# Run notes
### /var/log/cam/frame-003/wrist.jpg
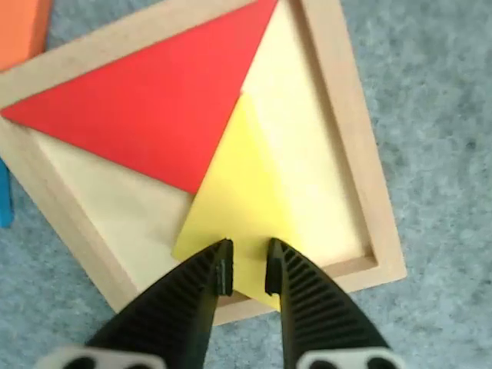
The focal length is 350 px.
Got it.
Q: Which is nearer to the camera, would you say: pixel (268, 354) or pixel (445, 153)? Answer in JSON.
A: {"answer": "pixel (445, 153)"}
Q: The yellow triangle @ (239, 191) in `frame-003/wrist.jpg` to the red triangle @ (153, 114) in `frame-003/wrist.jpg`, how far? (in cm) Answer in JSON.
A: {"answer_cm": 3.9}
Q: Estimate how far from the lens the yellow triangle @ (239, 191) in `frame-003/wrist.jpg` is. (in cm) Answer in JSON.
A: {"answer_cm": 12.4}
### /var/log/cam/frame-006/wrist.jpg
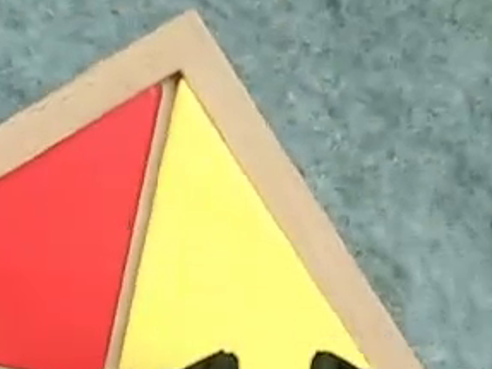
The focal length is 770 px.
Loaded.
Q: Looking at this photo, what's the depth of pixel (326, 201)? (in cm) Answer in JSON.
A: {"answer_cm": 17.5}
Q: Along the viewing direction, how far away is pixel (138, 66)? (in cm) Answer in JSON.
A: {"answer_cm": 16.4}
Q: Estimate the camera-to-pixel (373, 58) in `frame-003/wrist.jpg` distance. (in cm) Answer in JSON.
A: {"answer_cm": 11.0}
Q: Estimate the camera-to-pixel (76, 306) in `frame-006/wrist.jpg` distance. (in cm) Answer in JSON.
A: {"answer_cm": 16.9}
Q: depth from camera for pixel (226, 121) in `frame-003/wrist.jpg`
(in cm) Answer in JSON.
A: {"answer_cm": 11.1}
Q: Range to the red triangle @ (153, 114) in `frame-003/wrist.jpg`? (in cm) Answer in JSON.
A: {"answer_cm": 11.1}
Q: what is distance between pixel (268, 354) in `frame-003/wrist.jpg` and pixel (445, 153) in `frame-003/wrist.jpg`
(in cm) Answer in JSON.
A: {"answer_cm": 12.4}
